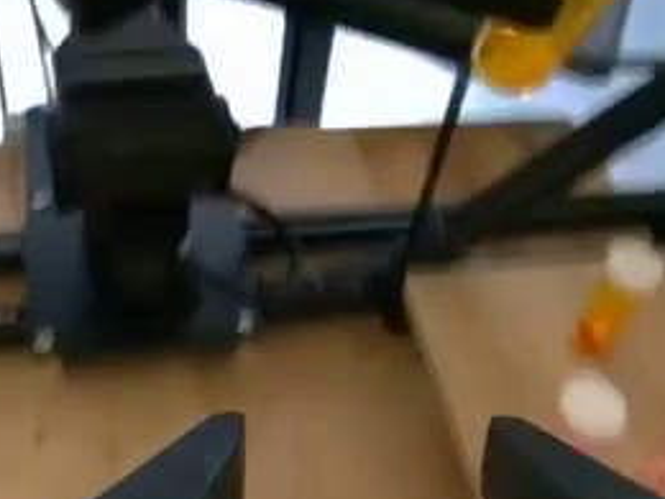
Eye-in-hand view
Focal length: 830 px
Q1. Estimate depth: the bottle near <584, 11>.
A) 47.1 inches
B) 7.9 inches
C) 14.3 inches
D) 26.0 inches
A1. B

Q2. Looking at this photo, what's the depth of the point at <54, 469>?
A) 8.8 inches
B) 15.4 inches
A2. B

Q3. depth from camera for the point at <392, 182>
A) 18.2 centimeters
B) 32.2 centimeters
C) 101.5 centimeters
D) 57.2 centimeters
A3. D

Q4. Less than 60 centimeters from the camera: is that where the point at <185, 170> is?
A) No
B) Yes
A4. B

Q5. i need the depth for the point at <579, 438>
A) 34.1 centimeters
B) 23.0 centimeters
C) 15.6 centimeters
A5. A

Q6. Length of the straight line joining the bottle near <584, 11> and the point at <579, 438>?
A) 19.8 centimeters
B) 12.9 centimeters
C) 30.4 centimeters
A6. A

